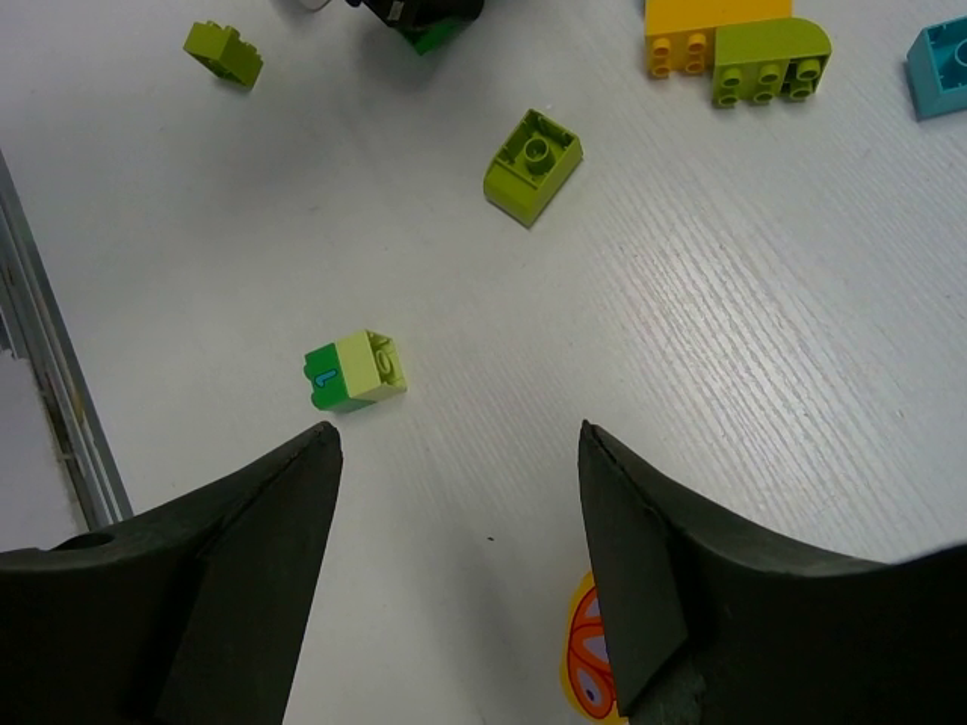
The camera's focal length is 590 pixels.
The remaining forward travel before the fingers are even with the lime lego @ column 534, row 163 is 19cm.
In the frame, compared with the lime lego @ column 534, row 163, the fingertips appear lower.
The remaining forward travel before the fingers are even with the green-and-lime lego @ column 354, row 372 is 11cm.
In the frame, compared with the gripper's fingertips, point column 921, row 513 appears lower.
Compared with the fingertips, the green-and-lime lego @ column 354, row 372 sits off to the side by 6cm left.
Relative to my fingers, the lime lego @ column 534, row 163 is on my right.
